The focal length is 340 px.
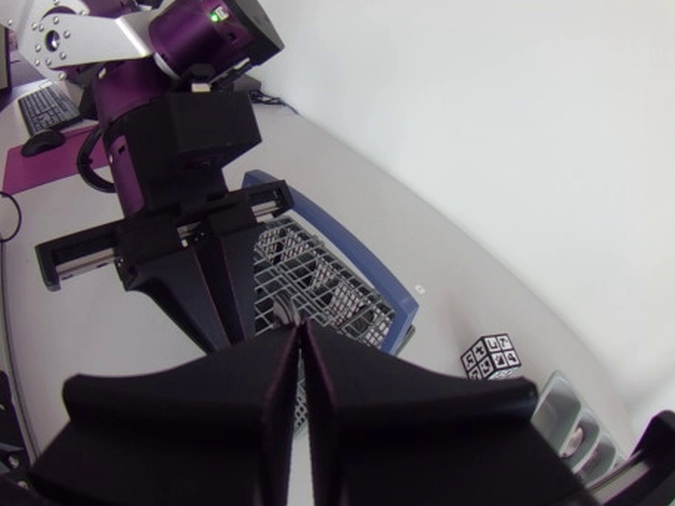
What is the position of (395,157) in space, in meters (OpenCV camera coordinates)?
(0.156, -0.253, 0.860)

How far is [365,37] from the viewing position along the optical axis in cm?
77.3

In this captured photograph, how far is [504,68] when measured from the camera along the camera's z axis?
0.57 metres

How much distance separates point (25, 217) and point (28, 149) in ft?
0.86

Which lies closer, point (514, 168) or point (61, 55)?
point (61, 55)

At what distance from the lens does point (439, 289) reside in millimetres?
597

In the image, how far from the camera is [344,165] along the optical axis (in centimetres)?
84.6

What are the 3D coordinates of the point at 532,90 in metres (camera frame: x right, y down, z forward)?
(0.414, -0.328, 0.553)

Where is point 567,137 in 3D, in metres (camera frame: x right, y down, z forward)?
(0.476, -0.225, 0.538)

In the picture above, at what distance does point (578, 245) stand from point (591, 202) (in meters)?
0.10

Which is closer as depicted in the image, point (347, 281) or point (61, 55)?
point (61, 55)

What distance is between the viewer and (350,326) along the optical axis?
330 millimetres

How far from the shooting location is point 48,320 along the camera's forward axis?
1.046 ft

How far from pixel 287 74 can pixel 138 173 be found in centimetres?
105.8

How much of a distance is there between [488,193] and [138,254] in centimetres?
74.2

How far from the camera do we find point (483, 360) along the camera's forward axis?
1.448 feet

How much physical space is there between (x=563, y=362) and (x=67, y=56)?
834mm

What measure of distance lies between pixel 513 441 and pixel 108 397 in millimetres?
57

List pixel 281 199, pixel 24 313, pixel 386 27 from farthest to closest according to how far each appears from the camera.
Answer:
pixel 386 27
pixel 24 313
pixel 281 199

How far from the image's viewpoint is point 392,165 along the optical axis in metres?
0.88

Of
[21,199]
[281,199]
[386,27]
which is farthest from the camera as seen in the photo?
[386,27]

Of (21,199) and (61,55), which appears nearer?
(61,55)

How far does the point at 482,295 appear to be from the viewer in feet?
2.05
